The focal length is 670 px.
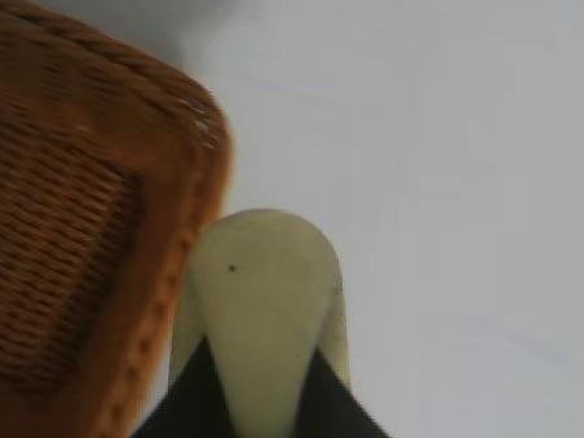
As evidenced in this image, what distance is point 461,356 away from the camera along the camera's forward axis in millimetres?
323

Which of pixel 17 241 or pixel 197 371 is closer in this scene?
pixel 197 371

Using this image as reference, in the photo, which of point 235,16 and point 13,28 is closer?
point 13,28

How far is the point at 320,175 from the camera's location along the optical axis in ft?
1.08

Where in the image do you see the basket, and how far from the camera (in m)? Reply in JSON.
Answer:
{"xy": [1, 226], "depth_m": 0.316}

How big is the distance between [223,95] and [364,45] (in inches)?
3.00

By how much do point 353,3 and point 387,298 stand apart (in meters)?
0.15

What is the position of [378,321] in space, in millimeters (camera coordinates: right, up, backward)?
(41, -48, -322)

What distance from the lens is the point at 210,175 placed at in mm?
251

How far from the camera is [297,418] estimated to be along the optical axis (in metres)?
0.09

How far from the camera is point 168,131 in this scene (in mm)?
280

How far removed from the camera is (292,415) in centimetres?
8.8

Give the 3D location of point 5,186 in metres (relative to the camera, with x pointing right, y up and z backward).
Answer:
(-0.138, 0.015, -0.318)

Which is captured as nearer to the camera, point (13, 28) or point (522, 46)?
point (13, 28)

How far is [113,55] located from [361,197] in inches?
5.37

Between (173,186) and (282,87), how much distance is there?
8.5 cm

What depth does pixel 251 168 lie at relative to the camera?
326 mm

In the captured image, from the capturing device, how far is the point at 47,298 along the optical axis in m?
0.31
